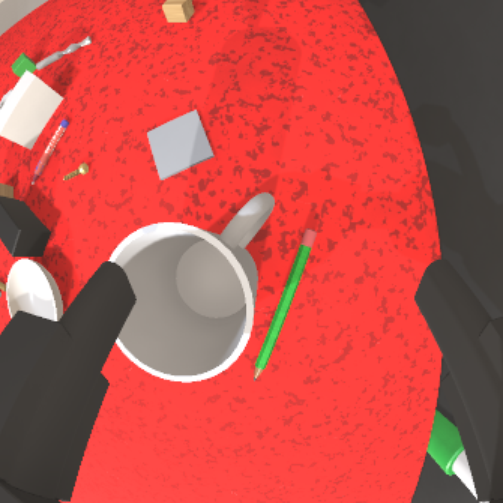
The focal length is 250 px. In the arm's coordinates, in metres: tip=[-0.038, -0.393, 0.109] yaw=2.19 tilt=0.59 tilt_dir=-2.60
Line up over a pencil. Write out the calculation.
Pencil: pixel (286, 301)
Spot straight below the gripper: (267, 264)
Offset right in the image ≈ 0.015 m
Offset up in the image ≈ -0.029 m
Image right, in the arm's axes = (cos(yaw), sin(yaw)) = (cos(2.19), sin(2.19)) = (-0.580, 0.814)
Image up, in the arm's axes = (-sin(yaw), cos(yaw)) = (-0.814, -0.580)
Move = offset right × image right + offset up × image up = 0.015 × (-0.580, 0.814) + (-0.029) × (-0.814, -0.580) = (0.015, 0.029) m
Target = tip + move = (-0.038, -0.393) + (0.015, 0.029) = (-0.023, -0.364) m
Distance to move = √(0.015² + 0.029²) = 0.033 m
Lined up to begin with (within 0.02 m)? 0.033 ≥ 0.02, so no
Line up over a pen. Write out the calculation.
Pen: pixel (50, 149)
Spot straight below the gripper: (267, 264)
Offset right in the image ≈ -0.249 m
Offset up in the image ≈ 0.125 m
Image right, in the arm's axes = (cos(yaw), sin(yaw)) = (cos(2.19), sin(2.19)) = (-0.580, 0.814)
Image up, in the arm's axes = (-sin(yaw), cos(yaw)) = (-0.814, -0.580)
Move = offset right × image right + offset up × image up = -0.249 × (-0.580, 0.814) + 0.125 × (-0.814, -0.580) = (0.043, -0.275) m
Target = tip + move = (-0.038, -0.393) + (0.043, -0.275) = (0.005, -0.668) m
Distance to move = √(0.043² + (-0.275)²) = 0.278 m
Lined up to begin with (within 0.02 m)? 0.278 ≥ 0.02, so no
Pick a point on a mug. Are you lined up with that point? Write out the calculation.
Mug: pixel (191, 295)
Spot straight below the gripper: (267, 264)
Offset right in the image ≈ -0.065 m
Offset up in the image ≈ -0.025 m
Image right, in the arm's axes = (cos(yaw), sin(yaw)) = (cos(2.19), sin(2.19)) = (-0.580, 0.814)
Image up, in the arm's axes = (-sin(yaw), cos(yaw)) = (-0.814, -0.580)
Move = offset right × image right + offset up × image up = -0.065 × (-0.580, 0.814) + (-0.025) × (-0.814, -0.580) = (0.058, -0.038) m
Target = tip + move = (-0.038, -0.393) + (0.058, -0.038) = (0.020, -0.431) m
Distance to move = √(0.058² + (-0.038)²) = 0.069 m
Lined up (within 0.02 m)? 0.069 ≥ 0.02, so no
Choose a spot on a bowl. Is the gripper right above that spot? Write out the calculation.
Bowl: pixel (33, 290)
Spot straight below the gripper: (267, 264)
Offset right in the image ≈ -0.270 m
Offset up in the image ≈ -0.037 m
Image right, in the arm's axes = (cos(yaw), sin(yaw)) = (cos(2.19), sin(2.19)) = (-0.580, 0.814)
Image up, in the arm's axes = (-sin(yaw), cos(yaw)) = (-0.814, -0.580)
Move = offset right × image right + offset up × image up = -0.270 × (-0.580, 0.814) + (-0.037) × (-0.814, -0.580) = (0.187, -0.198) m
Target = tip + move = (-0.038, -0.393) + (0.187, -0.198) = (0.149, -0.591) m
Distance to move = √(0.187² + (-0.198)²) = 0.272 m
Lined up (within 0.02 m)? 0.272 ≥ 0.02, so no
